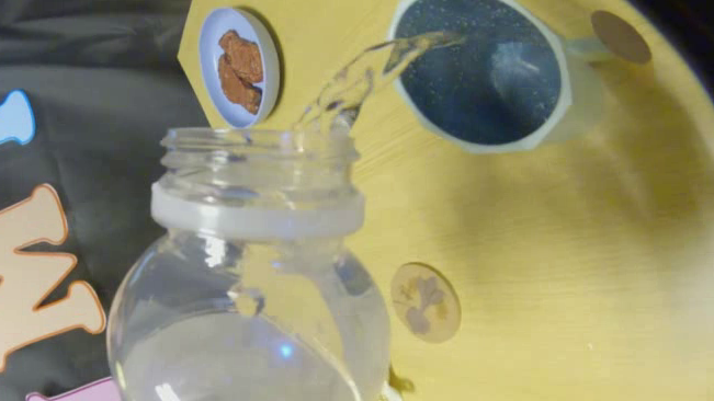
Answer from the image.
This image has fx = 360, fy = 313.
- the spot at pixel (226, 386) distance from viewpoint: 5.5 centimetres.
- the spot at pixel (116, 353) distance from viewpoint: 5.7 centimetres.
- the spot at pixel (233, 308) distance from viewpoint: 6.0 centimetres.
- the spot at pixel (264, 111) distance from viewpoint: 41.7 centimetres.
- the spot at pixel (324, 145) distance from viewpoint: 6.9 centimetres.
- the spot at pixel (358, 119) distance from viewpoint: 33.3 centimetres.
